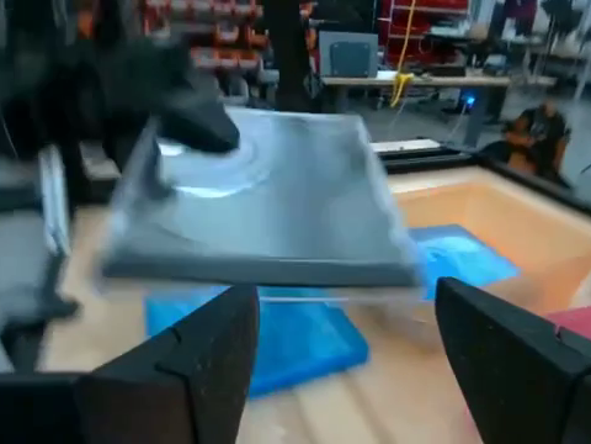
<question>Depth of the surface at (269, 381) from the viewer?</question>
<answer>30.5 centimeters</answer>
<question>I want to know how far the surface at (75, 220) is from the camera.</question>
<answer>54.1 centimeters</answer>
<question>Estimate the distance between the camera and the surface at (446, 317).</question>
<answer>9.9 centimeters</answer>
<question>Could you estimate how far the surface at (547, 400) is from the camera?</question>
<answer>6.4 centimeters</answer>
